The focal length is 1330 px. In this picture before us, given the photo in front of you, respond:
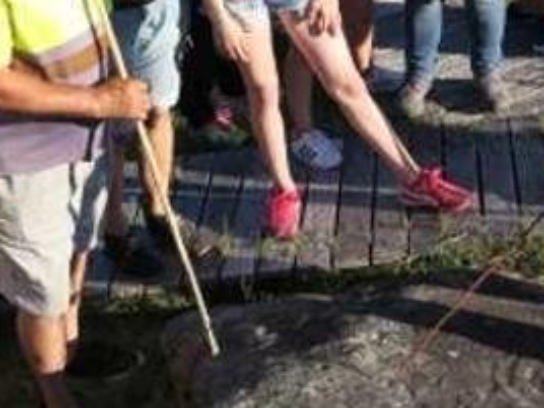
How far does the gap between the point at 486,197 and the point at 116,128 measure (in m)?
1.79

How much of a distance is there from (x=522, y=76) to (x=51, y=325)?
3255 millimetres

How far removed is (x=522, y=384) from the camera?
175 inches

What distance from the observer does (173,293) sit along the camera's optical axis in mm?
5656

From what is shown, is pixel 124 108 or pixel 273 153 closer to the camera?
pixel 124 108

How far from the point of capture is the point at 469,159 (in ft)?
20.5

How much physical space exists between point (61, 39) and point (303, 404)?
141 centimetres

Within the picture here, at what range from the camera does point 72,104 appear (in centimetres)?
407

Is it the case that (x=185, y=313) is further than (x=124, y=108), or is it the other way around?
(x=185, y=313)

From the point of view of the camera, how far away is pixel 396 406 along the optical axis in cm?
436

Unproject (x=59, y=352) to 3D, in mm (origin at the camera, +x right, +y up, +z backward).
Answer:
(-714, -499, -4701)

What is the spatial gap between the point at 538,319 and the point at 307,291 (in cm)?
119

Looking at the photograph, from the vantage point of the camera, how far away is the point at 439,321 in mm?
4791

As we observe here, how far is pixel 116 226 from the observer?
18.6 ft

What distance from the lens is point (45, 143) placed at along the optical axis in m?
4.22

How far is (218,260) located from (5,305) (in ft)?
2.86

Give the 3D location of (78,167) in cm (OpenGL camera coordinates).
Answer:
(-62, 12, -442)

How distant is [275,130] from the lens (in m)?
5.64

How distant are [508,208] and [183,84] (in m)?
1.90

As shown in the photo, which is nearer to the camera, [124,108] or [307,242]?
[124,108]

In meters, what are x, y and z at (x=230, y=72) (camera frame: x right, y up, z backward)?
(-0.22, 0.69, -7.01)
